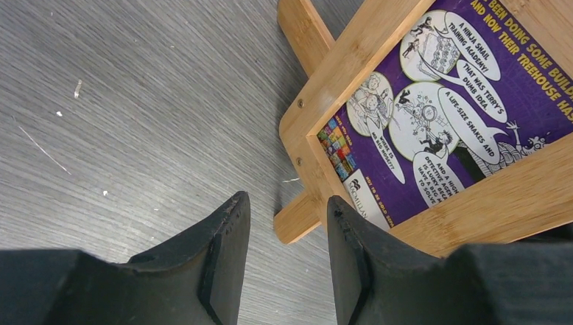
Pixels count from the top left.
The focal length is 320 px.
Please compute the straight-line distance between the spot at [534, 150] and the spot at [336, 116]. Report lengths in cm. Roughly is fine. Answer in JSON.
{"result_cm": 11}
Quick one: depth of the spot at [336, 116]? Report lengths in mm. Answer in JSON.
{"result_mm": 214}
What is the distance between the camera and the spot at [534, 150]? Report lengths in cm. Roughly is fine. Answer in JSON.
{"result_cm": 12}
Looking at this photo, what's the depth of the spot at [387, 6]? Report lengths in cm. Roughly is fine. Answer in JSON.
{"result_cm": 17}
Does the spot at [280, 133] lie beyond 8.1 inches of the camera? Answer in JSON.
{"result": true}
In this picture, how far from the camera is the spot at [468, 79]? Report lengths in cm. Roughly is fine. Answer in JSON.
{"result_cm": 14}
